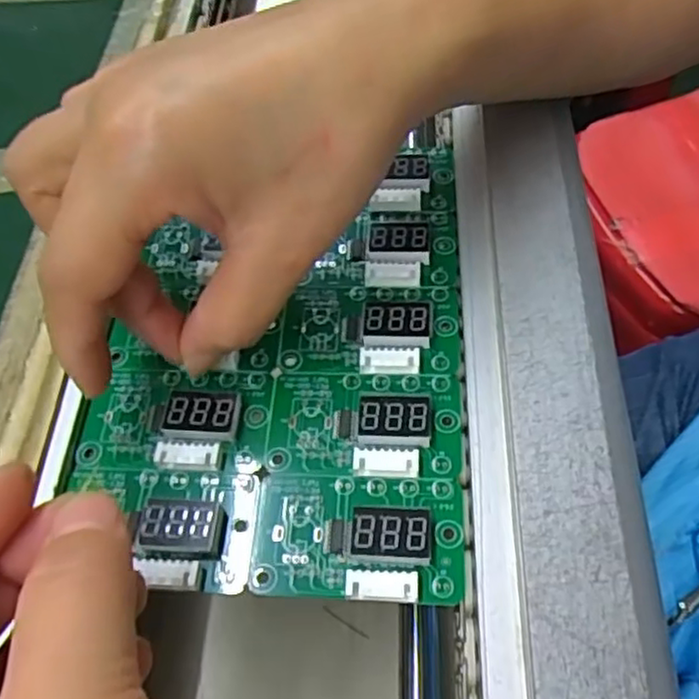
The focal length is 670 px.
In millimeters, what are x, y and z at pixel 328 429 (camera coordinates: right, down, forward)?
(-7, 26, 218)

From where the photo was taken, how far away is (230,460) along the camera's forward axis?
21.5cm

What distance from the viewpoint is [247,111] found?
0.540 feet

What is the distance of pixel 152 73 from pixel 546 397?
0.143 m

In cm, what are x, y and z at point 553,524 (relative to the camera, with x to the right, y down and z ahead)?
(5.6, 4.8, 18.6)

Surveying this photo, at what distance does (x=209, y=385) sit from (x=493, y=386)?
9.6 cm

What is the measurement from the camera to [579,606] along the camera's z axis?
0.571ft

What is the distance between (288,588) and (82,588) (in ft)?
0.269

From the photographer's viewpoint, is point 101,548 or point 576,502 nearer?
point 101,548

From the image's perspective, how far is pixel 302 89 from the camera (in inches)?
6.65

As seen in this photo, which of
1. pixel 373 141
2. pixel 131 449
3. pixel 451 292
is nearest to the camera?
pixel 373 141

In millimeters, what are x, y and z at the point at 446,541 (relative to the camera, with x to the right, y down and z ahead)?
(28, 56, 197)

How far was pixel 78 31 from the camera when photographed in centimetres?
33.3

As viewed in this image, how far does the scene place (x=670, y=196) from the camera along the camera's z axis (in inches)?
25.56

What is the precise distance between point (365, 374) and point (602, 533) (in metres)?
0.088

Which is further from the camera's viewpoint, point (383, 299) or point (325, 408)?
point (383, 299)

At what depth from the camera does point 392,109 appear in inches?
7.05

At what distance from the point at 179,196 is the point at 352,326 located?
89 mm

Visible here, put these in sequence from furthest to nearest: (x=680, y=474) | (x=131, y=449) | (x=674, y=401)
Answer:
(x=674, y=401) > (x=680, y=474) > (x=131, y=449)

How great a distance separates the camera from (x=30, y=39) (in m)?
0.336

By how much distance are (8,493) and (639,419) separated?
32.8 centimetres

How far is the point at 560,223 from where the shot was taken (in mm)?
244

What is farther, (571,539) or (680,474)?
(680,474)
